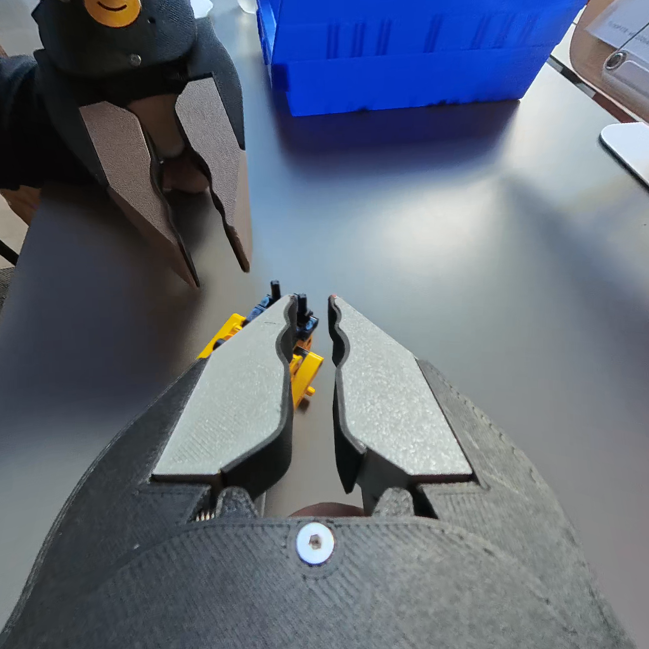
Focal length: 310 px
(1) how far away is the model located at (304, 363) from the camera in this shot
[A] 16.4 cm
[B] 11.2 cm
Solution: A
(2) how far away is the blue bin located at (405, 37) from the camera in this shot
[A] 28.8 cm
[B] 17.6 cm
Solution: A
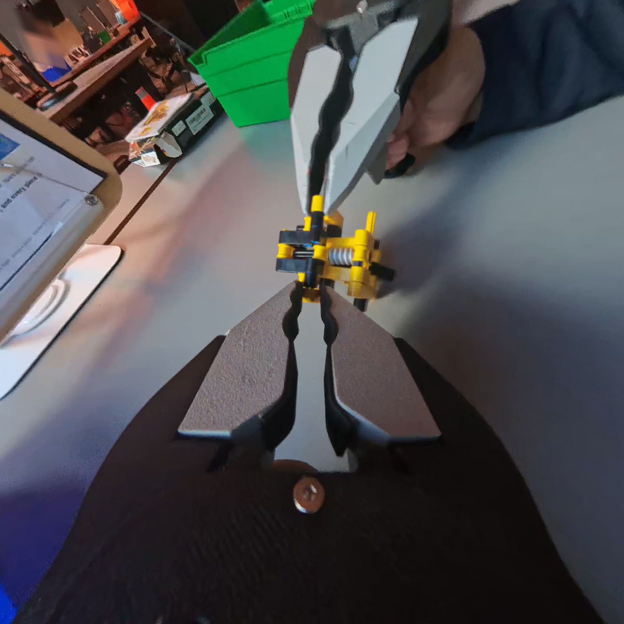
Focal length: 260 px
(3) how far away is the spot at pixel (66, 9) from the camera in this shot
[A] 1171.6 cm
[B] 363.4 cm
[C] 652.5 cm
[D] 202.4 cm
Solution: B
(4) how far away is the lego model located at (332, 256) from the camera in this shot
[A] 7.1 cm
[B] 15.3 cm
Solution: B
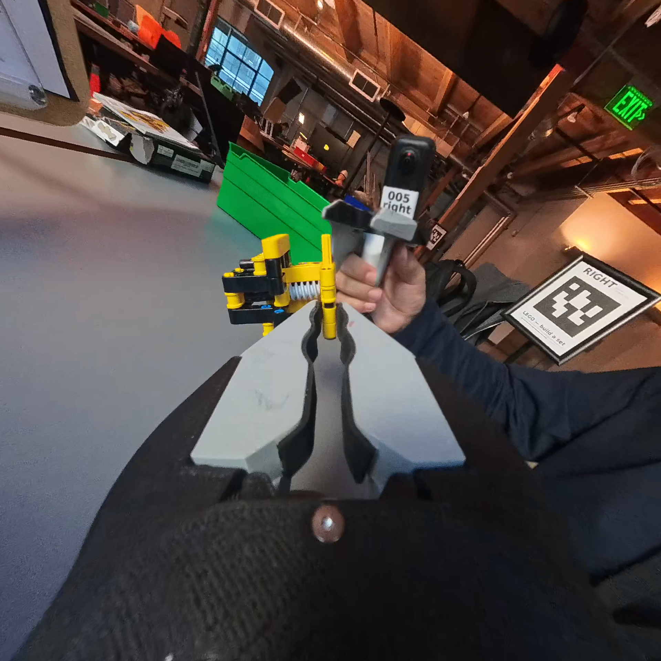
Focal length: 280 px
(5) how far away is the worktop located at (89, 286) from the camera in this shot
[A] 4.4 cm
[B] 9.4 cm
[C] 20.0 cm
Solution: C
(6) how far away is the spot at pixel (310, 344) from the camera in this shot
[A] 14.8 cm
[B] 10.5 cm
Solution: B
